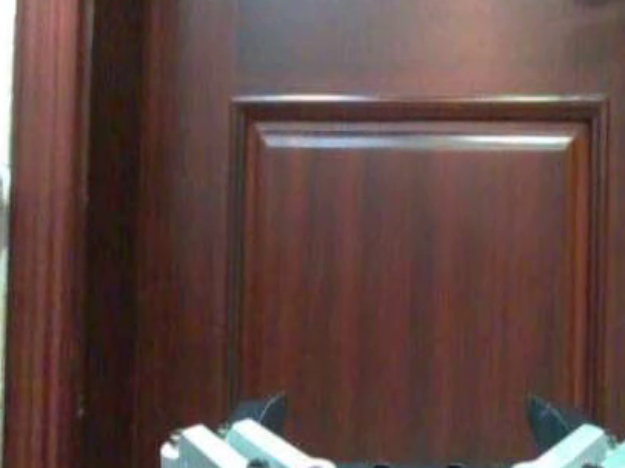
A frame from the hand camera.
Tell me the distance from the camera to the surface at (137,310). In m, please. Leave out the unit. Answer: 0.650
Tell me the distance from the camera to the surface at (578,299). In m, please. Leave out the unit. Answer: 0.533
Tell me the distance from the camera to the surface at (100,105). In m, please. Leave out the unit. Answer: 0.588
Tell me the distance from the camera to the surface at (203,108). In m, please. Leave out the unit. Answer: 0.650
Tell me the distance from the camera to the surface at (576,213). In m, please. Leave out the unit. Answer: 0.537
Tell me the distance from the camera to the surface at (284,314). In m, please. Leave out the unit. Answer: 0.617
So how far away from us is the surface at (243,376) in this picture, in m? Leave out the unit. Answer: 0.626
